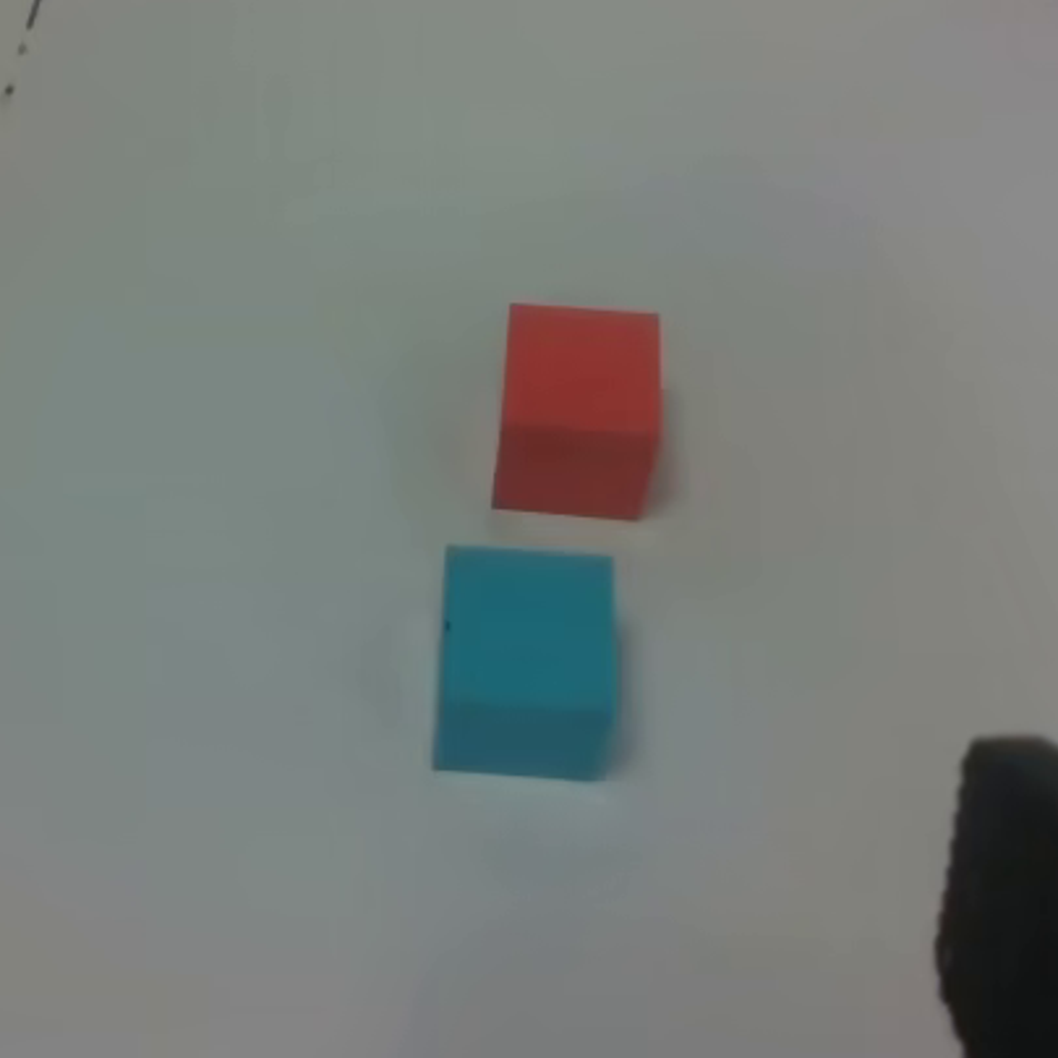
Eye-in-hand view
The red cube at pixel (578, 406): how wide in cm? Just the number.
3.8
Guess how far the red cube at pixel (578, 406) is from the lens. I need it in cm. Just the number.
38.5
